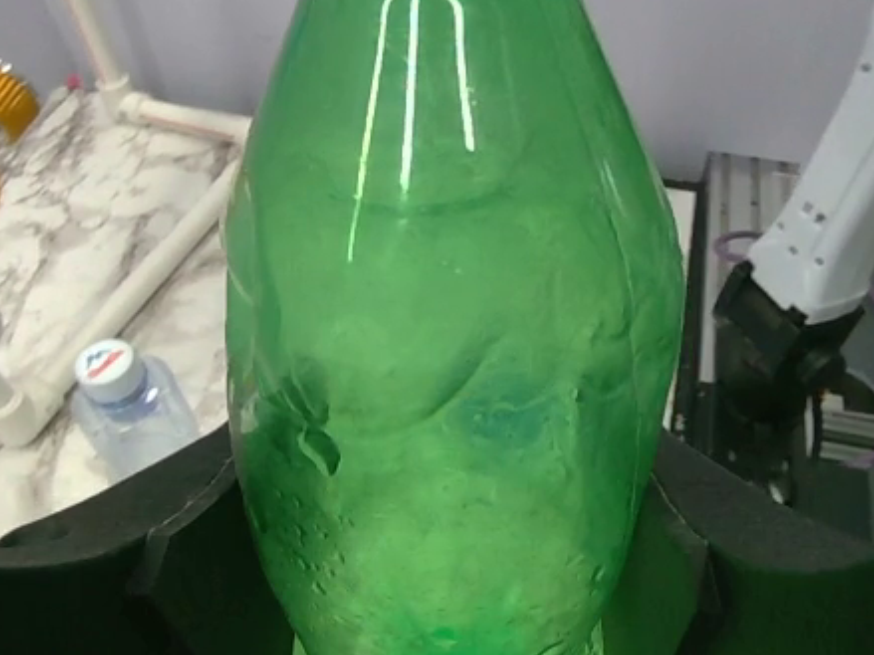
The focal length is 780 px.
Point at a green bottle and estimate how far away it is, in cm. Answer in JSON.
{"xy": [442, 401], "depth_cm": 7.5}
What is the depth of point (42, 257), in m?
0.718
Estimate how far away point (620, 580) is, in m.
0.105
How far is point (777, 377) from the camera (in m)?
0.512
